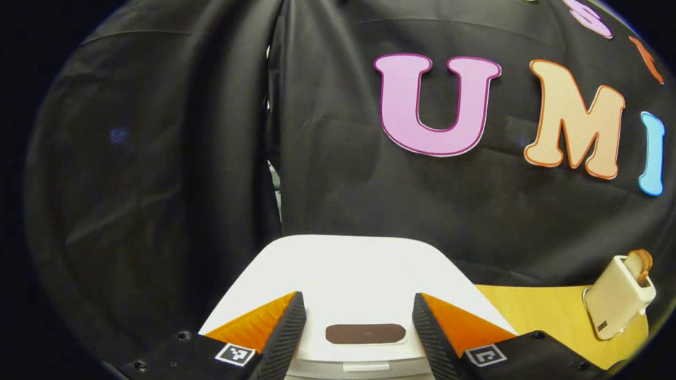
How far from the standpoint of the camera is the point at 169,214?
370mm

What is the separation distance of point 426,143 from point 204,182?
0.523m

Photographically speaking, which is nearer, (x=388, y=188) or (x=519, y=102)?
(x=519, y=102)

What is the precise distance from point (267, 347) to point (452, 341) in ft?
0.280

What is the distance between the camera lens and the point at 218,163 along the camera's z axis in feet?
1.620

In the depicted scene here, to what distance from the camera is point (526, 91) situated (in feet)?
1.094

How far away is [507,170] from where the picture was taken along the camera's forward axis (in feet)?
1.408

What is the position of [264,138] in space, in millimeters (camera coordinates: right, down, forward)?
(-200, -159, 591)

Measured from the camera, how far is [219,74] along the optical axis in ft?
1.380

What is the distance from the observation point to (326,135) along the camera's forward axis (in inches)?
23.08

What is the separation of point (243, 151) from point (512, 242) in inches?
29.69

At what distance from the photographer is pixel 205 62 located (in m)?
0.366

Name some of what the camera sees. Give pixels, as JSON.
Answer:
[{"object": "dark oval button", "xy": [365, 333]}]

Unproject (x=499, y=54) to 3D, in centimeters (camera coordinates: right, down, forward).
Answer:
(34.7, -35.7, 33.3)

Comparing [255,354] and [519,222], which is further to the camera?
[519,222]

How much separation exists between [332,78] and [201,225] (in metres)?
0.526

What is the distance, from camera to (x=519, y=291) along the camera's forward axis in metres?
0.360

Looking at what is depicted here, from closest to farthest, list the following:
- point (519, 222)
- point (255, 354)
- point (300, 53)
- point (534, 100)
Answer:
1. point (255, 354)
2. point (534, 100)
3. point (519, 222)
4. point (300, 53)
